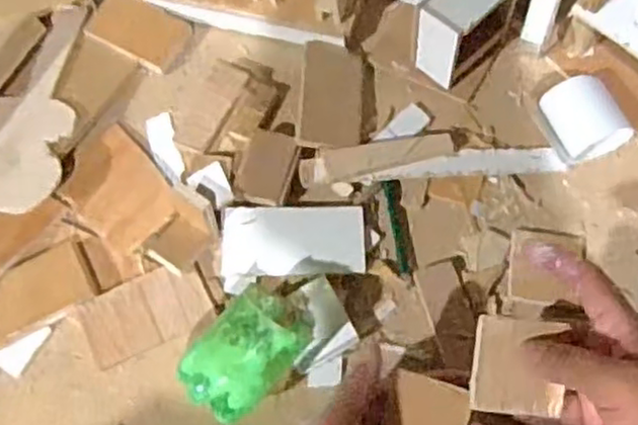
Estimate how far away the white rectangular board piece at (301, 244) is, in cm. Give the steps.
Opposite edges: (219, 251), (366, 249)
True size ≈ 10.6 cm
Apparent size = sqrt((366 - 219)^2 + (251 - 249)^2) = 147 px
Focal length ≈ 710 px
Depth = focal length * true size / apparent size = 710 * 10.6 / 147 = 51.2 cm
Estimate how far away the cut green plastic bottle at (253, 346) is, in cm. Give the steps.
Opposite edges: (297, 293), (193, 403)
True size ≈ 9.9 cm
Apparent size = sqrt((297 - 193)^2 + (403 - 293)^2) = 151 px
Depth = focal length * true size / apparent size = 710 * 9.9 / 151 = 46.5 cm
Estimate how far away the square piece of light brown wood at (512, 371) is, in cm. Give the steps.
Opposite edges: (518, 317), (518, 419)
True size ≈ 5.6 cm
Apparent size = 419 - 317 = 102 px
Depth = focal length * true size / apparent size = 710 * 5.6 / 102 = 39.0 cm
